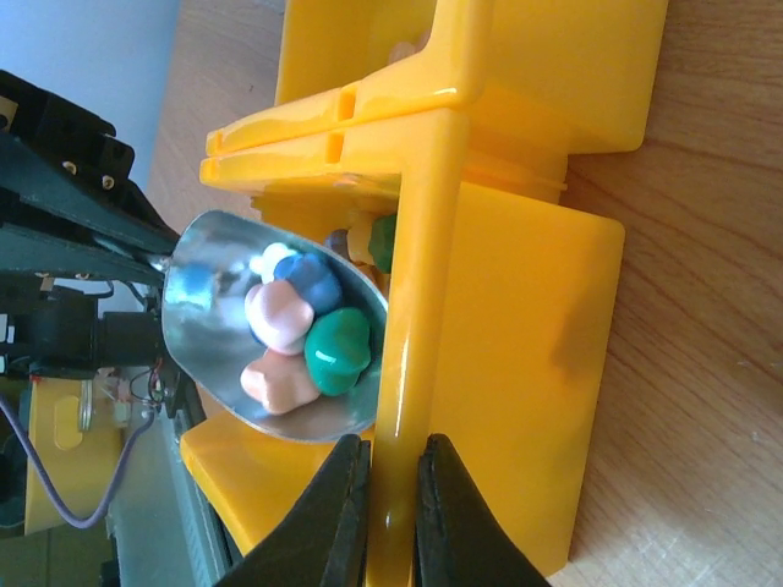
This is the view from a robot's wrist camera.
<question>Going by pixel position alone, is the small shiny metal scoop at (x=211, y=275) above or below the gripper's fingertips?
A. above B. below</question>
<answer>A</answer>
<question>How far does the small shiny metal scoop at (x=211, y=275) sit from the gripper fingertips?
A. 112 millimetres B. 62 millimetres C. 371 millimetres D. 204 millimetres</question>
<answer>A</answer>
